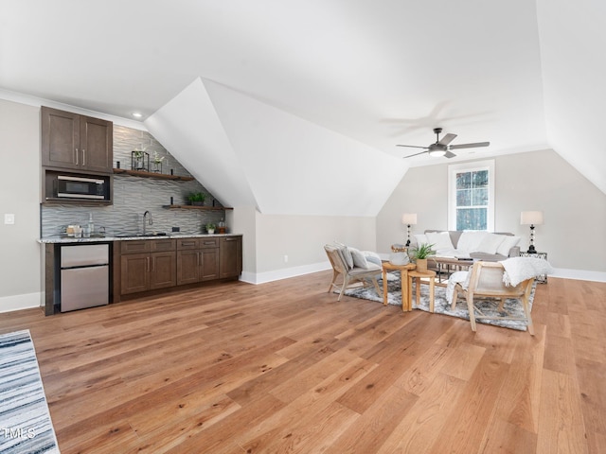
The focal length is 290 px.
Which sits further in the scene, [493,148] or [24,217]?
[493,148]

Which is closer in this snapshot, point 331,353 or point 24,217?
point 331,353

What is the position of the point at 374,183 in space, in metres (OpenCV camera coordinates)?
(1.79, -1.08, 7.24)

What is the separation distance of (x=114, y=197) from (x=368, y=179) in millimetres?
5168

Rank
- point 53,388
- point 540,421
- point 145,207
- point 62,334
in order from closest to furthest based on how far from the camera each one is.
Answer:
point 540,421 < point 53,388 < point 62,334 < point 145,207

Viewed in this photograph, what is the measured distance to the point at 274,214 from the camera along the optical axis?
223 inches

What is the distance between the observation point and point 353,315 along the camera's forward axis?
136 inches

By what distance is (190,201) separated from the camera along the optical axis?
5.44 meters

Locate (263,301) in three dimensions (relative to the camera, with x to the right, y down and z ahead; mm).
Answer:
(-559, 1057, 4117)

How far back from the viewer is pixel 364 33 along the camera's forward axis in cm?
245

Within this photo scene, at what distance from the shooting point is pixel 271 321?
3.29 meters

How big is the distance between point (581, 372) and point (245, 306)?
130 inches

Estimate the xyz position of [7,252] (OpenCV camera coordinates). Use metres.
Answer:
(-3.73, 0.32, 3.65)

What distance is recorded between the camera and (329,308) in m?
3.73

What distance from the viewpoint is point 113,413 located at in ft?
5.62

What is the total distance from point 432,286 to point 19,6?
468cm

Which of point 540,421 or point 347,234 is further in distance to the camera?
point 347,234

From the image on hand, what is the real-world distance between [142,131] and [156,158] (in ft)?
1.69

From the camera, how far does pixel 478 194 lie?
684 cm

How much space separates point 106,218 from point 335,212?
15.4 feet

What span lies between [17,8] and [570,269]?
856cm

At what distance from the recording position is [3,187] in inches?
143

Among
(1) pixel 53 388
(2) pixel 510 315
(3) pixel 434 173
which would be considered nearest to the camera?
(1) pixel 53 388
